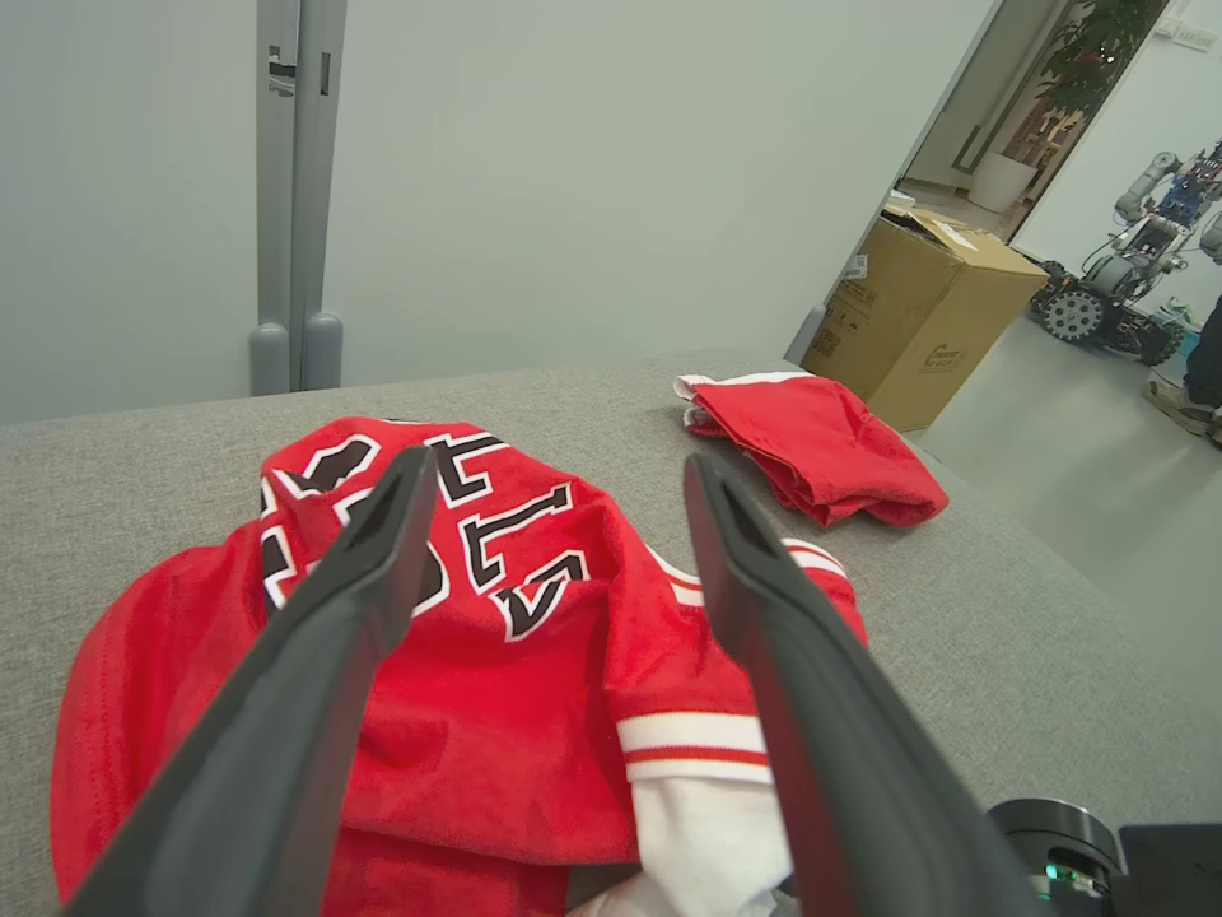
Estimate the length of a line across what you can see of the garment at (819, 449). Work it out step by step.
True size ≈ 15.6 cm
Edges: (729, 378), (913, 524)
Apparent size = √((913 - 729)² + (524 - 378)²) = 235 px
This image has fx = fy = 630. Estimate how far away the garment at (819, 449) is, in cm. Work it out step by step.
Distance = focal length · true size / apparent size = 630 · 15.6 / 235 = 41.8 cm
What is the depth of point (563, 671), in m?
0.206
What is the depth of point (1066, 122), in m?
3.352
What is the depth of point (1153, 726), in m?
0.359
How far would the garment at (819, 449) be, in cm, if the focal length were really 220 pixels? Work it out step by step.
Distance = focal length · true size / apparent size = 220 · 15.6 / 235 = 14.6 cm
